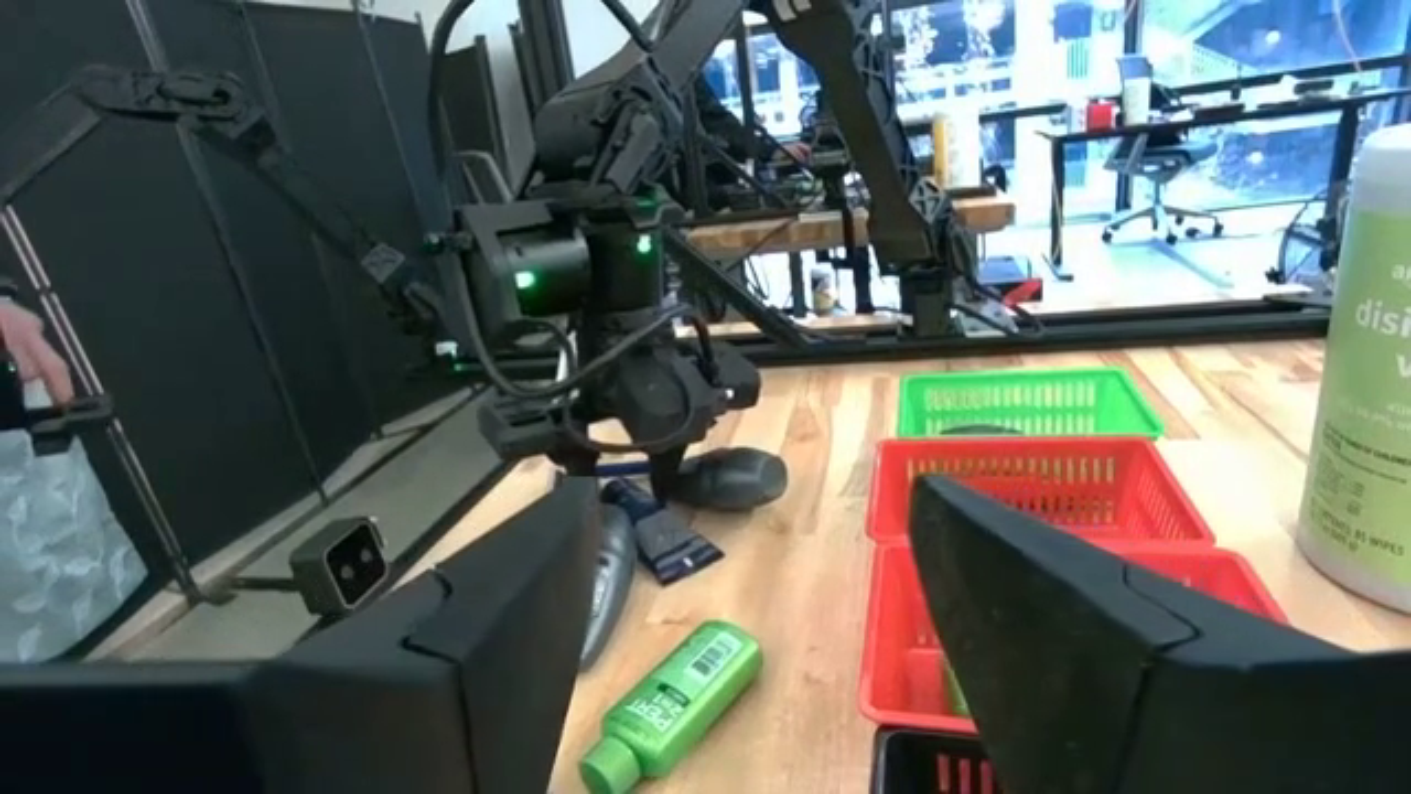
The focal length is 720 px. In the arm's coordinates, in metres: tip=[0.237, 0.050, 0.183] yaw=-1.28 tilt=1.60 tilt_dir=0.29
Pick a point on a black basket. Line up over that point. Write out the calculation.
Black basket: pixel (922, 762)
Spot straight below the gripper: below the image
Gap right in the image ≈ 0.039 m
Gap up in the image ≈ 0.094 m
Image right, in the arm's axes = (cos(yaw), sin(yaw)) = (cos(-1.28), sin(-1.28)) = (0.287, -0.958)
Image up, in the arm's axes = (-sin(yaw), cos(yaw)) = (0.958, 0.287)
Move = gap right * image right + gap up * image up = 0.039 * (0.287, -0.958) + 0.094 * (0.958, 0.287) = (0.101, -0.010) m
Goal = tip + move = (0.237, 0.050) + (0.101, -0.010) = (0.338, 0.040) m
Distance to move = sqrt(0.101^2 + (-0.010)^2) = 0.101 m
Lined up to begin with (within 0.02 m)? 0.101 >= 0.02, so no
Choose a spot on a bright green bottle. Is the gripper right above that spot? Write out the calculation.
Bright green bottle: pixel (658, 720)
Spot straight below the gripper: below the image
Gap right in the image ≈ -0.060 m
Gap up in the image ≈ 0.148 m
Image right, in the arm's axes = (cos(yaw), sin(yaw)) = (cos(-1.28), sin(-1.28)) = (0.287, -0.958)
Image up, in the arm's axes = (-sin(yaw), cos(yaw)) = (0.958, 0.287)
Move = gap right * image right + gap up * image up = -0.060 * (0.287, -0.958) + 0.148 * (0.958, 0.287) = (0.125, 0.100) m
Goal = tip + move = (0.237, 0.050) + (0.125, 0.100) = (0.362, 0.150) m
Distance to move = sqrt(0.125^2 + 0.100^2) = 0.160 m
Lined up (within 0.02 m)? 0.160 >= 0.02, so no
